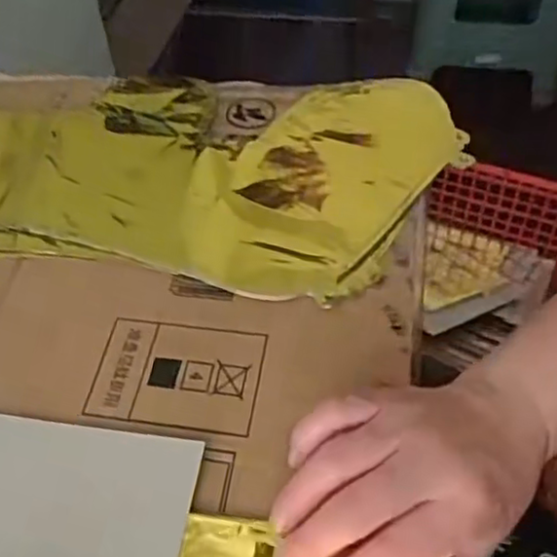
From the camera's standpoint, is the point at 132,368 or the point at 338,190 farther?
the point at 338,190

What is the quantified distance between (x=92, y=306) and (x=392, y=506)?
213mm

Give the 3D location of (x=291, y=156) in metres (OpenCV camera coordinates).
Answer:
(0.009, -0.084, 0.469)

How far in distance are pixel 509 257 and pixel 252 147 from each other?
0.524 meters

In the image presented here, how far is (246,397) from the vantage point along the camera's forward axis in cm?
35.5

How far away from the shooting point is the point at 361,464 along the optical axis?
0.911ft

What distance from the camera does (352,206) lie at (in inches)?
17.60

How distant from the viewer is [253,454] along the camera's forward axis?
0.334 metres

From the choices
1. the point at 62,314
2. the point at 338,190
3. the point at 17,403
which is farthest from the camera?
the point at 338,190

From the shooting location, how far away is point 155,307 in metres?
0.395

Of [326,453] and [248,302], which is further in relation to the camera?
[248,302]

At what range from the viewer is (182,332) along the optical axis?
383 mm

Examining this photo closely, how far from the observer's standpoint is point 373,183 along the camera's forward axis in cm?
45.9

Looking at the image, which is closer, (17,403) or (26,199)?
(17,403)

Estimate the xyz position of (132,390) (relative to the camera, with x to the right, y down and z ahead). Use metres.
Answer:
(-0.079, 0.061, 0.359)

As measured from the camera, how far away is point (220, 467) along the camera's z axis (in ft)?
1.082

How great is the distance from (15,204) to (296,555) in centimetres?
30.7

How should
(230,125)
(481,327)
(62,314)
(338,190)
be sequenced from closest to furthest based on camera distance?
(62,314), (338,190), (230,125), (481,327)

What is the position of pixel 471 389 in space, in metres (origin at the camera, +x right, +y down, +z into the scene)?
(0.091, 0.053, 0.323)

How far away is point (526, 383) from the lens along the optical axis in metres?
0.317

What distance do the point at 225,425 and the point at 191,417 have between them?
0.019m

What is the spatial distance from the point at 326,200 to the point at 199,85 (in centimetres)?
17.1

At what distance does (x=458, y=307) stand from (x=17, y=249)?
0.497m
